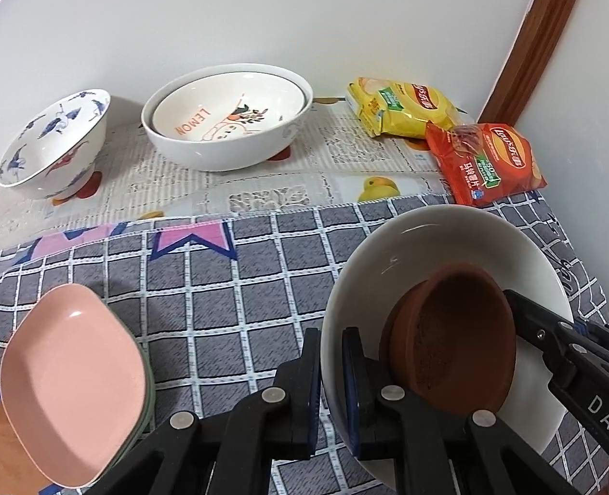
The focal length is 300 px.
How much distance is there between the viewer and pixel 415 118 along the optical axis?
0.352 m

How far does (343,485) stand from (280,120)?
0.378 metres

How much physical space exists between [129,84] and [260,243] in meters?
0.319

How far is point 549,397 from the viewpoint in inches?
3.53

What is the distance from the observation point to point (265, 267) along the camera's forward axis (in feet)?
0.830

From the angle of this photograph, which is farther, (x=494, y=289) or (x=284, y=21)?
(x=284, y=21)

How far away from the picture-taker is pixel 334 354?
94 millimetres

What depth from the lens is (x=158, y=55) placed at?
12.08 inches

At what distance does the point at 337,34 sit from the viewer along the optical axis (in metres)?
0.351

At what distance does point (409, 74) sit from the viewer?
16.84 inches

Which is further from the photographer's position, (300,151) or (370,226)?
(300,151)

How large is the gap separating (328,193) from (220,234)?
11.5cm

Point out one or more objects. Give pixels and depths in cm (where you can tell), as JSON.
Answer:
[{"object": "brown clay dish", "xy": [456, 336], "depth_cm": 11.8}, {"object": "white bowl", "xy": [437, 245], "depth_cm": 12.8}, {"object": "blue-patterned bowl", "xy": [54, 143]}, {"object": "pink dish", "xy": [71, 384]}, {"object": "yellow chip bag", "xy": [401, 114], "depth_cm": 34.5}, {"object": "red chip bag", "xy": [485, 163], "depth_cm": 29.7}]

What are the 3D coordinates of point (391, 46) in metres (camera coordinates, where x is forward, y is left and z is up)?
(0.379, -0.129, 0.324)

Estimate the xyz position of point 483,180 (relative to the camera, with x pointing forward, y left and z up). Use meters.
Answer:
(0.289, -0.201, 0.079)

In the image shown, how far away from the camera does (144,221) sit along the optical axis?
25.6 cm

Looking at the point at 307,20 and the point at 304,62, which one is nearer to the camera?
the point at 307,20

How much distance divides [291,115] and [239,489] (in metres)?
0.349
